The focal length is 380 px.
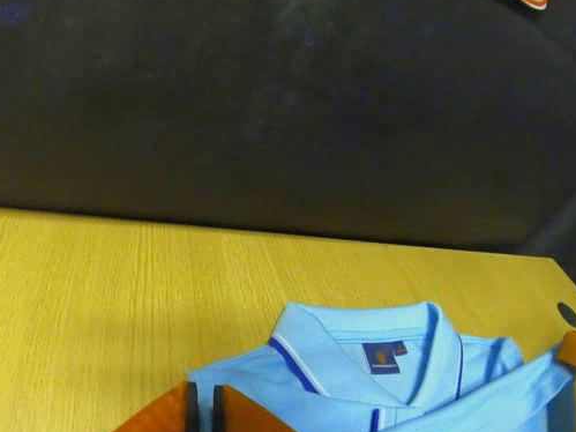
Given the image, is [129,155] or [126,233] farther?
[126,233]

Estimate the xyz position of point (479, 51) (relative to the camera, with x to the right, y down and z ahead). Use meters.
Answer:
(0.162, -0.150, 0.242)

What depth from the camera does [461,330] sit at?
28.8 centimetres

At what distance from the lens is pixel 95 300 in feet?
0.638

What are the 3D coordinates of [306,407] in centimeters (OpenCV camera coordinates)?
(1.5, 11.7, 17.7)

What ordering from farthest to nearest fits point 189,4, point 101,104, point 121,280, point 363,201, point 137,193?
point 363,201
point 137,193
point 121,280
point 101,104
point 189,4

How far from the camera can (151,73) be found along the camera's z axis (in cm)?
19.1

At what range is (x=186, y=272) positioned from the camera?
0.243 meters

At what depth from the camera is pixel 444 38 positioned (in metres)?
0.228

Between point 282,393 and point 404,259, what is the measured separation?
218 millimetres

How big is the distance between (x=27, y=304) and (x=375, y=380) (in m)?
0.222

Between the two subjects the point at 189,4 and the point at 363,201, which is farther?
the point at 363,201

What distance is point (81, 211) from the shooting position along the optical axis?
0.242 m

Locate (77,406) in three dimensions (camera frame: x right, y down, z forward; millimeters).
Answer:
(-98, 105, 135)

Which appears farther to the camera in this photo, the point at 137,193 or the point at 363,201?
the point at 363,201

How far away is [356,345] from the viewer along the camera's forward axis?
227mm

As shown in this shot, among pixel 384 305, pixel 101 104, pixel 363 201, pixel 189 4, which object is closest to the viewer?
pixel 189 4

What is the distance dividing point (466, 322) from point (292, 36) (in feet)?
0.971

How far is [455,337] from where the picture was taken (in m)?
0.258

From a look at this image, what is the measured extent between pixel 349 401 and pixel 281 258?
0.140 metres

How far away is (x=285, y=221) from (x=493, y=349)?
0.740 feet

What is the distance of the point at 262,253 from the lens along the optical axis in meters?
0.289

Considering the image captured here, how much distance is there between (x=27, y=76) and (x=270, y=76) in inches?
5.87
